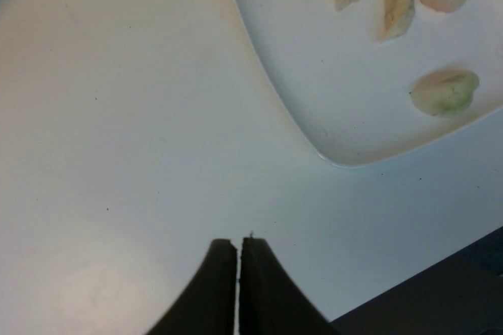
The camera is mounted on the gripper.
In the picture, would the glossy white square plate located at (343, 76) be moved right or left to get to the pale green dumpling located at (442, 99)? Right
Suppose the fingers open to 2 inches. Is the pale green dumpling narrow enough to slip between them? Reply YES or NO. YES
